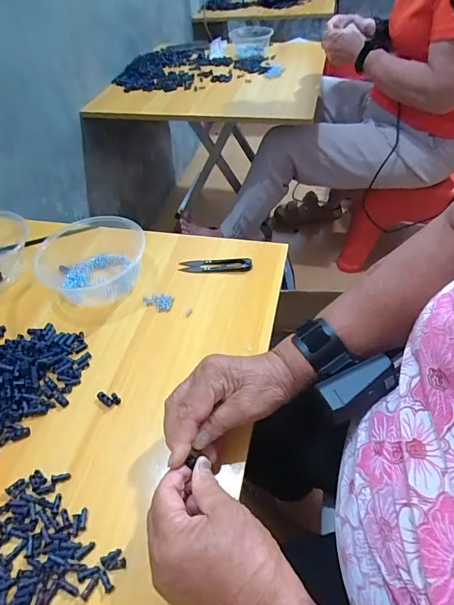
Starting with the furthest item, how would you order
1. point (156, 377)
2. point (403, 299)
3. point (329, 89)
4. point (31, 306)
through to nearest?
point (329, 89)
point (31, 306)
point (156, 377)
point (403, 299)

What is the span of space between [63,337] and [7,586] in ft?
0.791

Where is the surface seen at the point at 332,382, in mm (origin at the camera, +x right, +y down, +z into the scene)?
(91, 69, 317)

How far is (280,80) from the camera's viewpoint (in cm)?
98.2

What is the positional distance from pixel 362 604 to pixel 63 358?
0.359 meters

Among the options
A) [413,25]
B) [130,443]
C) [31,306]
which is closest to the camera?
[130,443]

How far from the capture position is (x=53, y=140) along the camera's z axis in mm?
902

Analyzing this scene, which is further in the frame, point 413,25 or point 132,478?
point 413,25

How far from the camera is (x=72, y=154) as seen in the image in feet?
3.206

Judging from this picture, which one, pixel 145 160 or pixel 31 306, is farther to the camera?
pixel 145 160

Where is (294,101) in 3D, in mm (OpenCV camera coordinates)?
(165, -494, 908)

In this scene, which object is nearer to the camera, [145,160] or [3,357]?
[3,357]

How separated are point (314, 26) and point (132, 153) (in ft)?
5.936

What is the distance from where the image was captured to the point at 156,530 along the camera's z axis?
10.36 inches

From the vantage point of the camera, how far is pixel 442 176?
92.1 cm

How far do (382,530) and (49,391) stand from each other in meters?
0.340

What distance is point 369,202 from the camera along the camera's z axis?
95.4 cm

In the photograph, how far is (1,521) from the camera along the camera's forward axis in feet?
1.056

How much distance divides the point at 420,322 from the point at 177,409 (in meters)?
0.206

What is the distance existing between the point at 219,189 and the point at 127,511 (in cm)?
134.4

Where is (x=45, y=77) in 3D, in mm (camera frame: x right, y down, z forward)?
(-399, -494, 810)

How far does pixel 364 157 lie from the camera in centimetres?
88.5

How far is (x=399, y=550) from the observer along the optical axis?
226 mm
